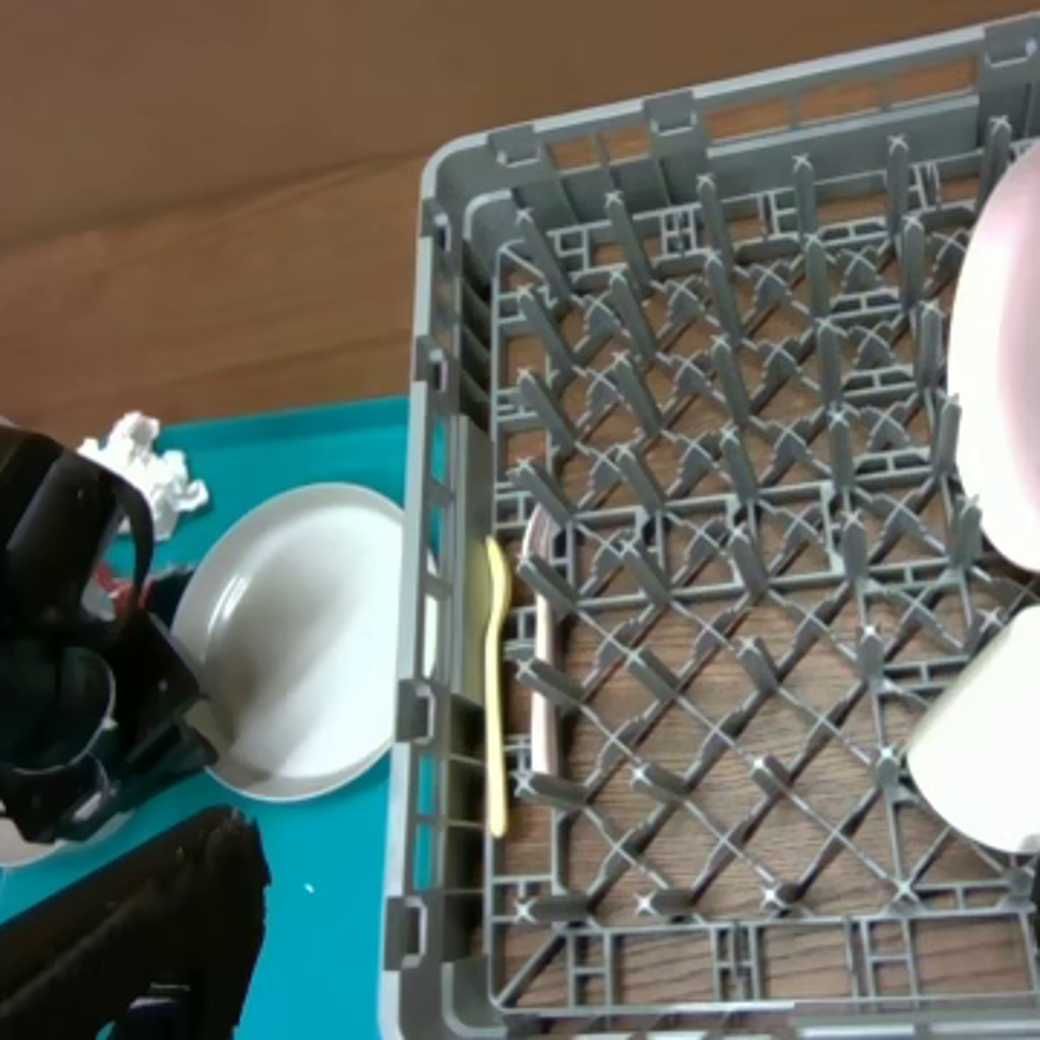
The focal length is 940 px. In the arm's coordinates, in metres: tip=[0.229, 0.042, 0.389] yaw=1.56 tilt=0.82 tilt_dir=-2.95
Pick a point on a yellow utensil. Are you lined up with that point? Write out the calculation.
Yellow utensil: pixel (498, 561)
Spot straight below the gripper: (819, 874)
Offset right in the image ≈ -0.163 m
Offset up in the image ≈ 0.160 m
Image right, in the arm's axes = (cos(yaw), sin(yaw)) = (cos(1.56), sin(1.56)) = (0.011, 1.000)
Image up, in the arm's axes = (-sin(yaw), cos(yaw)) = (-1.000, 0.011)
Move = offset right · image right + offset up · image up = -0.163 · (0.011, 1.000) + 0.160 · (-1.000, 0.011) = (-0.162, -0.161) m
Goal = tip + move = (0.229, 0.042) + (-0.162, -0.161) = (0.067, -0.119) m
Distance to move = √((-0.162)² + (-0.161)²) = 0.228 m
Lined up (within 0.02 m)? 0.228 ≥ 0.02, so no
